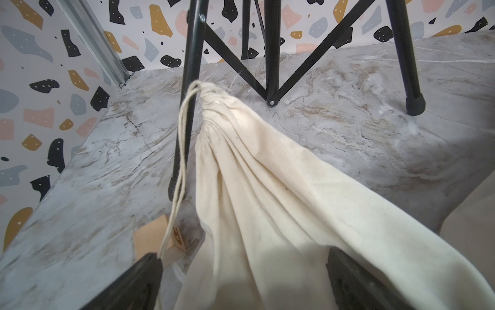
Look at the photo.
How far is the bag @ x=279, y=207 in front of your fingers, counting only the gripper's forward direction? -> about 0.7 inches
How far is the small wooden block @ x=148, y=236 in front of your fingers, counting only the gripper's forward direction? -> about 1.7 inches
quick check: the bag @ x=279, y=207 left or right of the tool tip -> right
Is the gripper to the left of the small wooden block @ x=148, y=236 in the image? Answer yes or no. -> no
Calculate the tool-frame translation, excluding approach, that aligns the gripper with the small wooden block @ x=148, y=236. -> left by 3.2 inches; down by 1.3 inches
